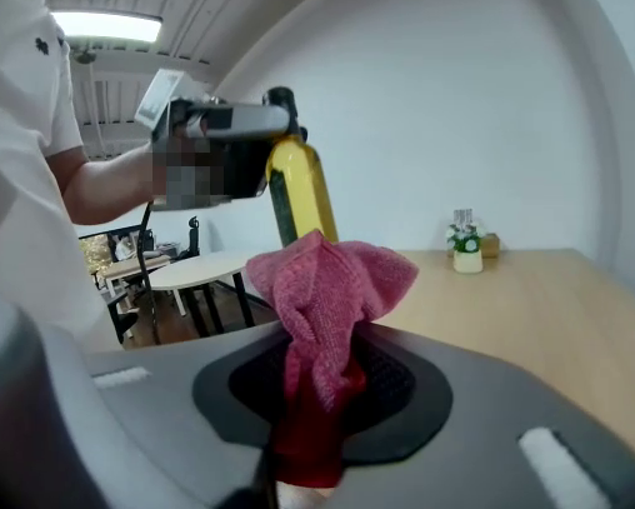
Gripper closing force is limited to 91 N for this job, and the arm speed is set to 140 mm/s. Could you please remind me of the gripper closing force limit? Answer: The gripper closing force limit is 91 N.
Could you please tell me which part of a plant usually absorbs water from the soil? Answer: The roots
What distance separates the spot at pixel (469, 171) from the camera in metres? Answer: The depth of the spot at pixel (469, 171) is 0.663 m.
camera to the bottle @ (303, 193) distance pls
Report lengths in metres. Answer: The bottle @ (303, 193) has a depth from the camera of 0.157 m.
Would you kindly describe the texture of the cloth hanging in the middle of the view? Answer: Fuzzy, looped towel-like texture
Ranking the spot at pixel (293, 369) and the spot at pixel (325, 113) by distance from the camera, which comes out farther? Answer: Checking the spot at pixel (293, 369) against the spot at pixel (325, 113), the farther from the camera turns out to be the spot at pixel (325, 113).
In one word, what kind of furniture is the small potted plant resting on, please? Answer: Table
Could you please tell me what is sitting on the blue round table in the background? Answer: The round table in the background actually has a pale, whitish top rather than a blue one.
